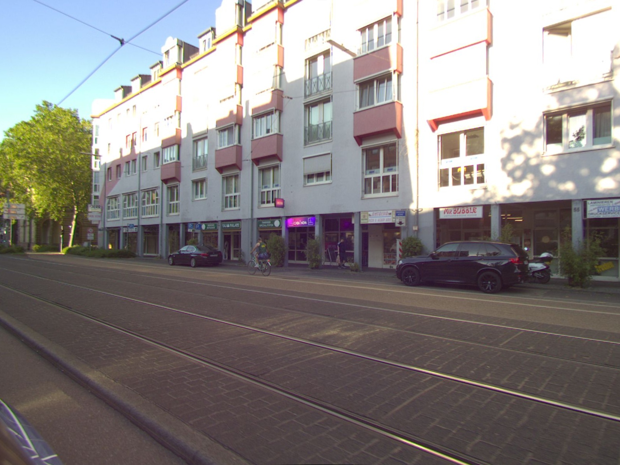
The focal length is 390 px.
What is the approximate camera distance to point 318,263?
21.5 m

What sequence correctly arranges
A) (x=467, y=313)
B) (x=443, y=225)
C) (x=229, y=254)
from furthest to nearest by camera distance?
(x=229, y=254)
(x=443, y=225)
(x=467, y=313)

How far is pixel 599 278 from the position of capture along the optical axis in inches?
495

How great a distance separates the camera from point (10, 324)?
26.3 feet

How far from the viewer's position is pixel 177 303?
11.3m

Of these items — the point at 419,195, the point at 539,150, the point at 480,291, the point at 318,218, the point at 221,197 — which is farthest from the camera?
the point at 221,197

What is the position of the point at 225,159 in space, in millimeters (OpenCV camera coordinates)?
(-5915, -4966, 27411)

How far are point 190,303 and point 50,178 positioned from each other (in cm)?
5264

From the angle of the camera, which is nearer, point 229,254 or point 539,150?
point 539,150

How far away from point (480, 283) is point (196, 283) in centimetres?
1314

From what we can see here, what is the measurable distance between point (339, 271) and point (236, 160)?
35.2 ft

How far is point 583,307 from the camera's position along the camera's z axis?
11.7m

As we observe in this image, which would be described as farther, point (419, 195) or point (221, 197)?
point (221, 197)

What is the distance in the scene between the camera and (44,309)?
10103mm

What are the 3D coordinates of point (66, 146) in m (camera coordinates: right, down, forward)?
(-29.74, -10.24, 48.46)

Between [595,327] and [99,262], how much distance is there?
40116 mm

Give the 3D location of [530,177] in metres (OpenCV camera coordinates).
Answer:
(8.39, -2.04, 14.36)

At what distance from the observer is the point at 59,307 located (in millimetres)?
10472

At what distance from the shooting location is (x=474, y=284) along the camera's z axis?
508 inches

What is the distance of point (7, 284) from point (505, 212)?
20817mm

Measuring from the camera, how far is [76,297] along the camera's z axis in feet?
41.4

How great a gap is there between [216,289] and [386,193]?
9.55 meters

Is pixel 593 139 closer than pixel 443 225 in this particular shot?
Yes
